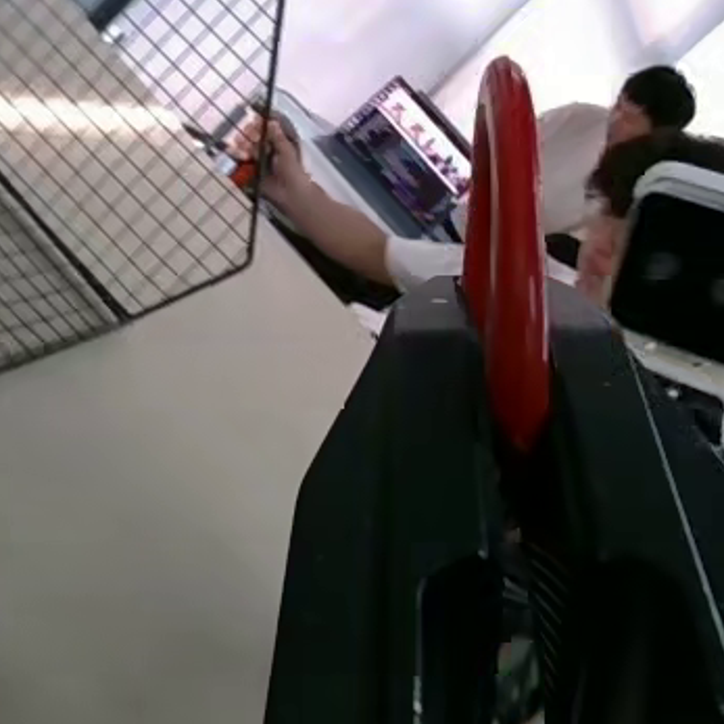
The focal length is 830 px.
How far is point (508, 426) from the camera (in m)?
0.068
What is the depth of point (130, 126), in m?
0.621
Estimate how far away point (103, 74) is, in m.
0.672
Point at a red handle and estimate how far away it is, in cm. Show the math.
Location: (497, 309)
Opposite edges: (494, 61), (511, 441)
Span in pixels = √((511 - 494)² + (441 - 61)²) = 380 px
Actual span ≈ 3.4 cm
Depth = focal length · actual span / span in pixels = 830 · 3.4 / 380 = 7.4 cm
